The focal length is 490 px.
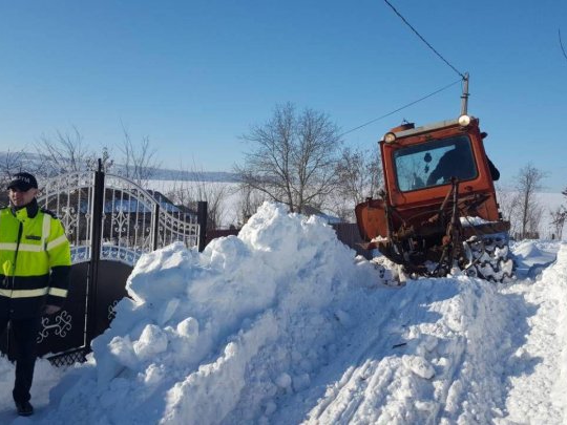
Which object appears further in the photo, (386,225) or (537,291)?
(386,225)

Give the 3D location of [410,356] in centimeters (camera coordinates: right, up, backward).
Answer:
(102, -116, -390)

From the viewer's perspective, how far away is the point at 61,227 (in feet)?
13.9

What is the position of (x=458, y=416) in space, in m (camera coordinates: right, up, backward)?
(1.26, -1.46, -3.47)

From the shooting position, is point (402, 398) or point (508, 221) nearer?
point (402, 398)

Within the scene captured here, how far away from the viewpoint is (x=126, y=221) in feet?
20.7

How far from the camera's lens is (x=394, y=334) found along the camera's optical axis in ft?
14.0

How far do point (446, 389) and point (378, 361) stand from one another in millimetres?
570

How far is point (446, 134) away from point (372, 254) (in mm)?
2998

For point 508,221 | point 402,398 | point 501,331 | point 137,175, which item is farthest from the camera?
point 137,175

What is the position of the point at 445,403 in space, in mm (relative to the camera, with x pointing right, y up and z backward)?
(1192, -1404, -3554)

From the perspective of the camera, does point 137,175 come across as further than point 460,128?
Yes

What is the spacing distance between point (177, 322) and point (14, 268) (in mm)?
1366

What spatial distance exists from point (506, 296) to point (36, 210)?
4.50 meters

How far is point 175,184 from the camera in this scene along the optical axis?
27.6 meters

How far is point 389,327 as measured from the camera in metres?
4.39

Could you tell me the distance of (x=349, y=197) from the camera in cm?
3489

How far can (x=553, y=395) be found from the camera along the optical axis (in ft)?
11.4

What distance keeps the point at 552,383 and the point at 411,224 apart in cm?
323

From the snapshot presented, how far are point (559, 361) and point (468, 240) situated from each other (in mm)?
2230

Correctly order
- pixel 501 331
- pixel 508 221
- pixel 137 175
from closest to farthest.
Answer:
pixel 501 331, pixel 508 221, pixel 137 175

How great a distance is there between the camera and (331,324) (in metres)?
4.73

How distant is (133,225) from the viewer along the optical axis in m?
6.76
